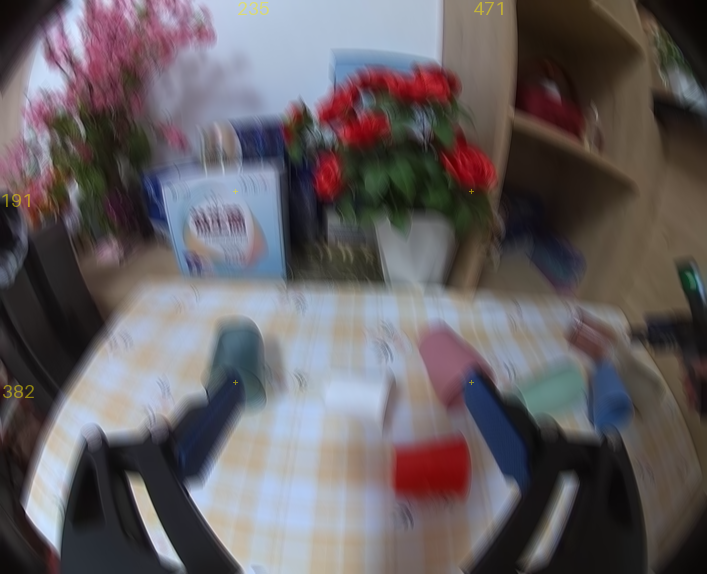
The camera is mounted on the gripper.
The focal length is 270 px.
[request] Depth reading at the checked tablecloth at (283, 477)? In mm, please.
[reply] 220 millimetres
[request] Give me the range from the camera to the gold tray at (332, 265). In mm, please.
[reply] 620 millimetres
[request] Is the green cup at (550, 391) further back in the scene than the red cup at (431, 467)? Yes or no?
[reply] yes
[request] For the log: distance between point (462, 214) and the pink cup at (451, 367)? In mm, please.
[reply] 201 millimetres
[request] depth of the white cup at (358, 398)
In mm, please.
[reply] 253 millimetres
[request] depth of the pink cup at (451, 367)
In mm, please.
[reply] 281 millimetres
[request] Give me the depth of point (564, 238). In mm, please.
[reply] 611 millimetres
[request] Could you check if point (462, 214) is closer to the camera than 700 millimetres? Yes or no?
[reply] yes
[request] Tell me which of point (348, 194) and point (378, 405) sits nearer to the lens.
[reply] point (378, 405)
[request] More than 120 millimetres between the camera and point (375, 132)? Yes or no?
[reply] yes
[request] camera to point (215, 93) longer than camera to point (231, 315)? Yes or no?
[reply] yes
